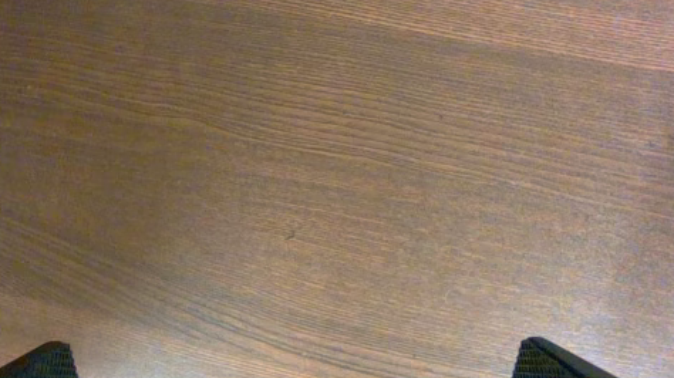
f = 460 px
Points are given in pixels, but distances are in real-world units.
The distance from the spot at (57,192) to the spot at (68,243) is 4.6 centimetres.
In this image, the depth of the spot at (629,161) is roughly 35.7 centimetres.
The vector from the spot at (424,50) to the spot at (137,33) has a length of 23.9 centimetres.
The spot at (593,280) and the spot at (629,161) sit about 9.2 centimetres from each other.
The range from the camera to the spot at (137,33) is 38.3 centimetres.
